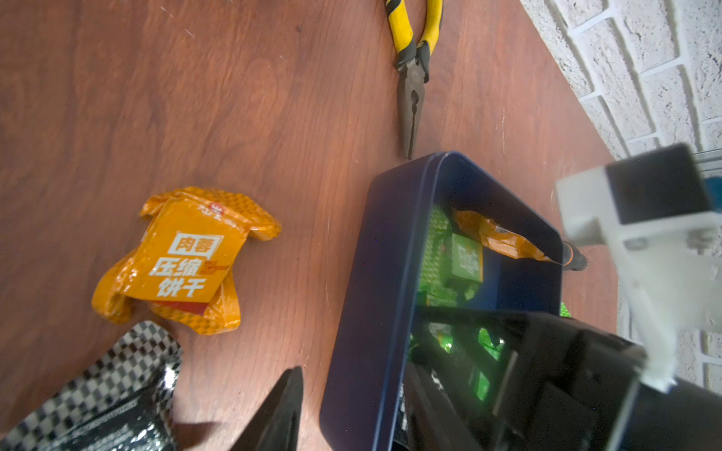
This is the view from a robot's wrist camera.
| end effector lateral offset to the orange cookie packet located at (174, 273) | 7 cm to the left |
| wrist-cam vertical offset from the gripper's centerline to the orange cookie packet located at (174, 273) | 3 cm up |
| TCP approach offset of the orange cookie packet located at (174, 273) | 2 cm |
